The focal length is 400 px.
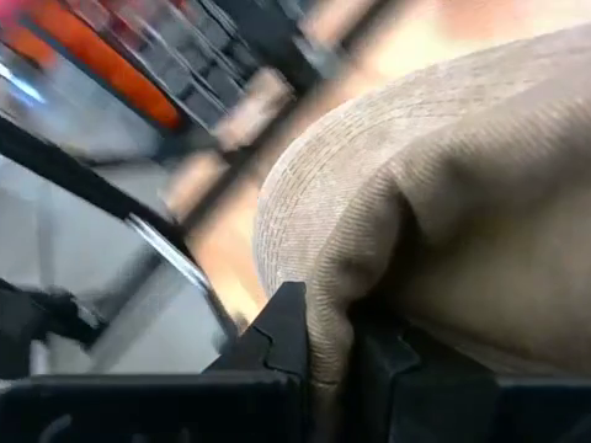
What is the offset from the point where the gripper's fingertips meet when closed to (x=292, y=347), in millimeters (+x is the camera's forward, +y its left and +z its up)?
(-44, 6, -2)

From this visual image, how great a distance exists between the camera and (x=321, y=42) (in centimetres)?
79.2

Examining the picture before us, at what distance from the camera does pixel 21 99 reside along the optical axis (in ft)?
13.575

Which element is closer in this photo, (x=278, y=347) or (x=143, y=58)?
(x=278, y=347)

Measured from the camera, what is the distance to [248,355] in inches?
2.48

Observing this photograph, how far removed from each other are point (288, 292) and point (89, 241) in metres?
3.032

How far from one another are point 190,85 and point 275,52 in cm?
192.4

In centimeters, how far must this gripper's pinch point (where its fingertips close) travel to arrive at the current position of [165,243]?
58.2

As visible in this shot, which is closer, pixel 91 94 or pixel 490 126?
pixel 490 126

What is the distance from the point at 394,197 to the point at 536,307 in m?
0.048

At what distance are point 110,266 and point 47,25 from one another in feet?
4.581

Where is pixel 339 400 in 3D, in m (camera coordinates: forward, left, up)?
(0.079, -0.009, -0.036)

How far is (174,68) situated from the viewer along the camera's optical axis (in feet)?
7.633

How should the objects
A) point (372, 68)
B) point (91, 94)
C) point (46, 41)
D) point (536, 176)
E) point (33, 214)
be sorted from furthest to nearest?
point (33, 214), point (91, 94), point (46, 41), point (372, 68), point (536, 176)

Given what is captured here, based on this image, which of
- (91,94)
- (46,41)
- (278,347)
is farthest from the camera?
(91,94)

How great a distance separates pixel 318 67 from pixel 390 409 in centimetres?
71.7

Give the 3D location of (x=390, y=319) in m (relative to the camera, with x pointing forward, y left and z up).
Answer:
(0.079, -0.019, -0.019)

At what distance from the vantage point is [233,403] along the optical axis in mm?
34

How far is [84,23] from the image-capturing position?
2.092 m

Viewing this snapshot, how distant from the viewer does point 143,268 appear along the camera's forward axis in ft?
2.390

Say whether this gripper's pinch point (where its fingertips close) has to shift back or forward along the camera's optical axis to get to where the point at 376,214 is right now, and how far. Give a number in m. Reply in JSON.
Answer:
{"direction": "back", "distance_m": 0.025}

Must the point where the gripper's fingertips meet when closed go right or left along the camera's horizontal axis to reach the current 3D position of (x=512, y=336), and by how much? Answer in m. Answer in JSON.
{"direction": "right", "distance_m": 0.049}

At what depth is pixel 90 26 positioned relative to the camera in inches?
82.94

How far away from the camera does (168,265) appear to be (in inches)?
27.65

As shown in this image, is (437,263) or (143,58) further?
(143,58)

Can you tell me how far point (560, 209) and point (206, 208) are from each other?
67.1 cm

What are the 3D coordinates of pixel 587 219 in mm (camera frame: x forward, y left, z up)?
(92, -66, 0)
